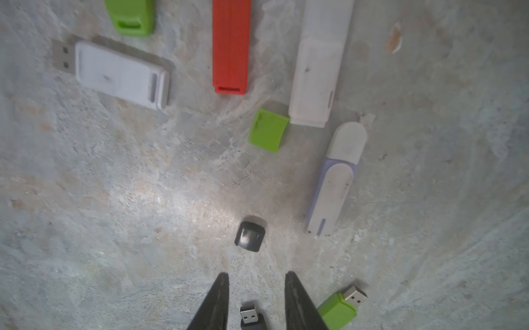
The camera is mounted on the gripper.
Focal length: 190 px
Q: hey which is further back, the black usb drive or the small black plastic cap
Use a full sentence.
A: Comparing how far the black usb drive and the small black plastic cap are from the camera, the farther is the black usb drive.
Q: Estimate the small black plastic cap's real width, not how big it looks in the image. Report lengths in mm. Use a full sentence.
A: Measured across, the small black plastic cap comes to 18 millimetres.
Q: Quick one: depth of the marble-patterned tabletop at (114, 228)? Report lengths in mm. Use a full sentence.
A: The marble-patterned tabletop has a depth from the camera of 131 millimetres.
